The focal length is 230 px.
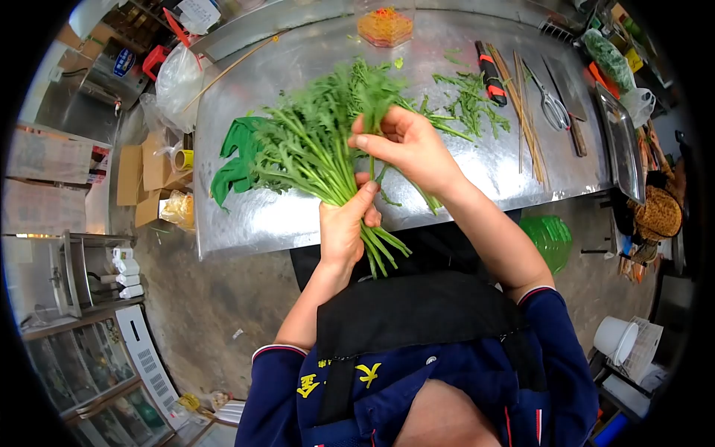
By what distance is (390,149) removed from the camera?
20.1cm

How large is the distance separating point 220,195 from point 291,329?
1.086 ft

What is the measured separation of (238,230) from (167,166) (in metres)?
1.11

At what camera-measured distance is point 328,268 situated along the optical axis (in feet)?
0.91

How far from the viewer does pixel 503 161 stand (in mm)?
383

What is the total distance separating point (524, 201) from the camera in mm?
382

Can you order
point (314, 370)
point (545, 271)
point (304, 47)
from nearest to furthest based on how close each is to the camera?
1. point (314, 370)
2. point (545, 271)
3. point (304, 47)

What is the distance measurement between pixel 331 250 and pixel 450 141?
0.32 m

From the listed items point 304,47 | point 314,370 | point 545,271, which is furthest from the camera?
point 304,47

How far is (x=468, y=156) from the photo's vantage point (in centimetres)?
39.0

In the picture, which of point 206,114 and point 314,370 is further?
point 206,114

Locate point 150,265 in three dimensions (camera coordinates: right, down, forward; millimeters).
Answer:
(-1700, 345, 1356)

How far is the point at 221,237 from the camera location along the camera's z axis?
45.1cm

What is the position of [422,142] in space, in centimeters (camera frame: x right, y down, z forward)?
(6.6, -7.6, 19.7)

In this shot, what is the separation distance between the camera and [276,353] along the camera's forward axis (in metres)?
0.26

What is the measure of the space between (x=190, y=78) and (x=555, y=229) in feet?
5.25

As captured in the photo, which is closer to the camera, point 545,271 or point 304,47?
point 545,271

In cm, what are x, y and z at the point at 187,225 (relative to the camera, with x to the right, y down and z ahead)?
(-61.2, 0.2, 69.7)

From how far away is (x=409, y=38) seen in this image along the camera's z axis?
41.4cm

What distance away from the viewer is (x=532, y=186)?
0.37 metres

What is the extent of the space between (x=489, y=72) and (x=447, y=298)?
0.52 m

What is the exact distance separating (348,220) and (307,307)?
13.8 centimetres

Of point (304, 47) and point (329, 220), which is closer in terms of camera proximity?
point (329, 220)
